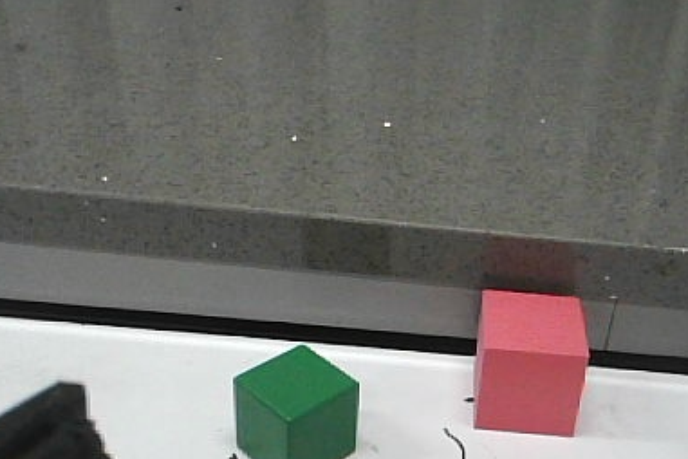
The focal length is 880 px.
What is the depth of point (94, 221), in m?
0.542
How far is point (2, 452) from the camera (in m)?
0.083
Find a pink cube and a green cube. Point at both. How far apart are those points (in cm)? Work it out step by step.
Pink cube: pixel (533, 355), depth ~ 48.9 cm
Green cube: pixel (297, 403), depth ~ 45.3 cm
Gap in the image plane ~ 12.7 cm
Depth gap = 48.9 - 45.3 = 3.6 cm
Total distance = sqrt(gap in the image plane**2 + depth gap**2) = sqrt(12.7**2 + 3.6**2) = 13.2 cm
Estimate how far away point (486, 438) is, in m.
0.513
